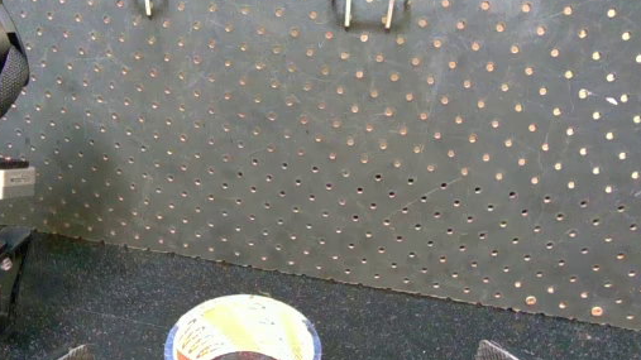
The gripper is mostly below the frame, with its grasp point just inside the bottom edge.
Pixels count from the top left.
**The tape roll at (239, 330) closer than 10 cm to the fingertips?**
No

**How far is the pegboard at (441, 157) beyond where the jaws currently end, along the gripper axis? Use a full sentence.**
In the gripper's forward direction, the gap from the tips to the pegboard at (441, 157) measures 9.1 in.

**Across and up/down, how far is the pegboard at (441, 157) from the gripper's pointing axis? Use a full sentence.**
The sideways and vertical offset from the gripper's axis to the pegboard at (441, 157) is 4.6 in to the right and 1.3 in down.

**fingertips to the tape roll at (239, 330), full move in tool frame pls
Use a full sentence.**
In the end effector's frame, the offset from the fingertips to the tape roll at (239, 330) is 1.3 in to the left, 5.0 in down and 5.7 in forward.

